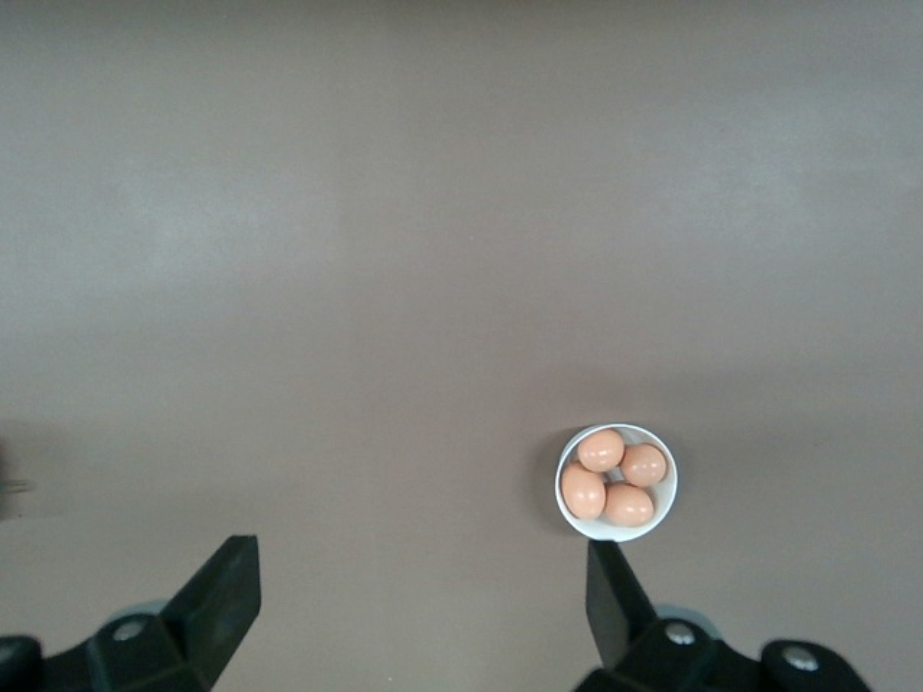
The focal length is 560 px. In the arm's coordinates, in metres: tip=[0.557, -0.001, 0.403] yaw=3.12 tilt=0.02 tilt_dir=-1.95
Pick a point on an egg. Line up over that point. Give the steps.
Egg: pixel (581, 486)
Where the gripper would land: (448, 368)
Offset right in the picture: about 0.125 m
Offset up in the picture: about -0.110 m
Picture right, in the arm's axes = (cos(yaw), sin(yaw)) = (cos(3.12), sin(3.12)) = (-1.000, 0.022)
Picture up, in the arm's axes = (-sin(yaw), cos(yaw)) = (-0.022, -1.000)
Move = offset right * picture right + offset up * picture up = 0.125 * (-1.000, 0.022) + (-0.110) * (-0.022, -1.000) = (-0.123, 0.113) m
Goal = tip + move = (0.557, -0.001) + (-0.123, 0.113) = (0.434, 0.112) m
Length of the move = sqrt((-0.123)^2 + 0.113^2) = 0.167 m
Lined up already (within 0.02 m)? 0.167 >= 0.02, so no
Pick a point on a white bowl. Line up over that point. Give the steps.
White bowl: pixel (597, 529)
Where the gripper would land: (448, 368)
Offset right in the picture: about 0.143 m
Offset up in the picture: about -0.158 m
Picture right, in the arm's axes = (cos(yaw), sin(yaw)) = (cos(3.12), sin(3.12)) = (-1.000, 0.022)
Picture up, in the arm's axes = (-sin(yaw), cos(yaw)) = (-0.022, -1.000)
Move = offset right * picture right + offset up * picture up = 0.143 * (-1.000, 0.022) + (-0.158) * (-0.022, -1.000) = (-0.140, 0.161) m
Goal = tip + move = (0.557, -0.001) + (-0.140, 0.161) = (0.417, 0.160) m
Length of the move = sqrt((-0.140)^2 + 0.161^2) = 0.213 m
Lined up already (within 0.02 m)? 0.213 >= 0.02, so no
